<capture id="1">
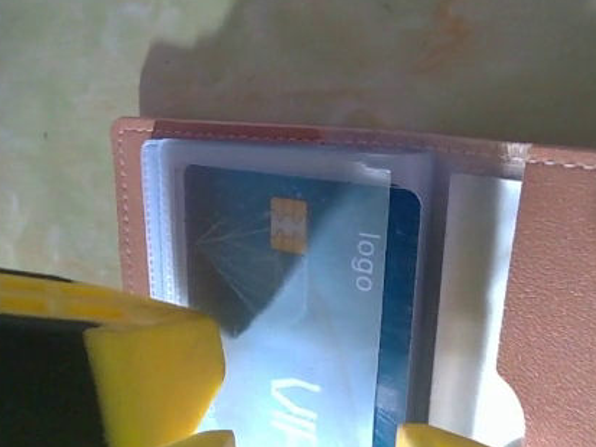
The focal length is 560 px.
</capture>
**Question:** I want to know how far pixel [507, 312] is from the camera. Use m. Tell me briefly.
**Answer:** The camera is 0.111 metres from pixel [507, 312].

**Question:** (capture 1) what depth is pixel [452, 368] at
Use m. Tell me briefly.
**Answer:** Its depth is about 0.119 metres.

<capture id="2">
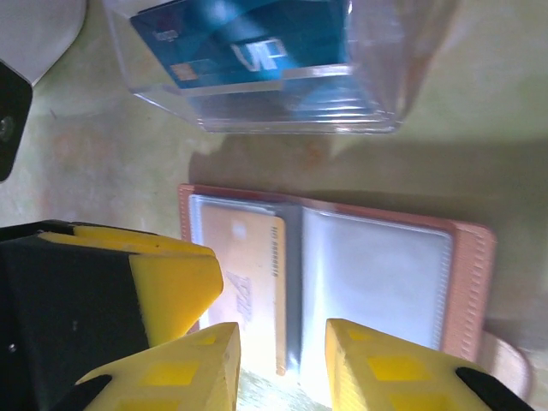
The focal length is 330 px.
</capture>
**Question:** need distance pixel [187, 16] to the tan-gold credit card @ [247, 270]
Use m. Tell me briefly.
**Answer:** About 0.114 metres apart.

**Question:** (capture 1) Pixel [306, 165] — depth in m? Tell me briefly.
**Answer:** It's roughly 0.110 metres from the lens.

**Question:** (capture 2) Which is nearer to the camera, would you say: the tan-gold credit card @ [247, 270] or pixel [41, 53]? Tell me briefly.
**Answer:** It looks like the tan-gold credit card @ [247, 270] is nearer.

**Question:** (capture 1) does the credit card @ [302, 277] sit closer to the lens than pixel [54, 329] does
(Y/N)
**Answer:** N

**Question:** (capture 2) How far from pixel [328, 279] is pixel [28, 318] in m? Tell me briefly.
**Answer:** It comes to 0.106 metres.

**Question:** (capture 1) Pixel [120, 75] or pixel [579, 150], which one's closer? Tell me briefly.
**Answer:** Pixel [579, 150], I think.

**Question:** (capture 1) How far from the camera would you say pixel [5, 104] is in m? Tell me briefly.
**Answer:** Estimated at 0.171 metres.

